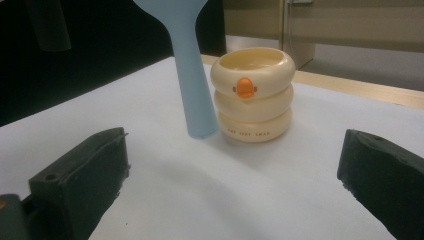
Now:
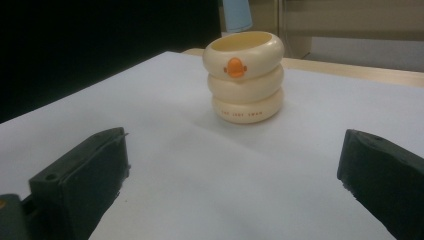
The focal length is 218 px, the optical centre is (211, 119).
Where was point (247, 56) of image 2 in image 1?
[258, 76]
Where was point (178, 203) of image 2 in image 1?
[182, 229]
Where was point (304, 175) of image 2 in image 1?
[313, 204]
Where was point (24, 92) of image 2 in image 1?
[25, 93]
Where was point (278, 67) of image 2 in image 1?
[288, 87]
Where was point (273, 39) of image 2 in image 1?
[284, 58]
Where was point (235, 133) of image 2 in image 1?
[241, 152]
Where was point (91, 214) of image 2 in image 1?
on the gripper
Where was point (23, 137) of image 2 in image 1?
[23, 144]
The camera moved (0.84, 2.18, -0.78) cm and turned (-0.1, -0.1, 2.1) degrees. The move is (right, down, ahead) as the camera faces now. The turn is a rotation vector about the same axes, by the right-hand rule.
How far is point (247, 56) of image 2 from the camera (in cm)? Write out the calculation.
Match in image 1: (258, 76)
Lens distortion: small
Without the rotation = (258, 76) rotated by (0.1, 0.1, -2.1) degrees = (257, 74)
Shift in y = 74 − 56 = 18 px
Pixels from centre = 74 − 119 = -45 px
Depth = (focal length × move down − pixels from centre × move ahead) / shift = (218 × 2.18 − (-45) × (-0.78)) / 18 = (475.24 − 35.1) / 18 = 440.14 / 18 = 24.5 cm
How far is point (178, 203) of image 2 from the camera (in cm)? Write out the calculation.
Match in image 1: (182, 229)
Lens distortion: small
Without the rotation = (182, 229) rotated by (0.1, 0.1, -2.1) degrees = (186, 229)
Shift in y = 229 − 203 = 26 px
Pixels from centre = 229 − 119 = 110 px
Depth = (focal length × move down − pixels from centre × move ahead) / shift = (218 × 2.18 − 110 × (-0.78)) / 26 = (475.24 − (-85.8)) / 26 = 561.04 / 26 = 21.6 cm
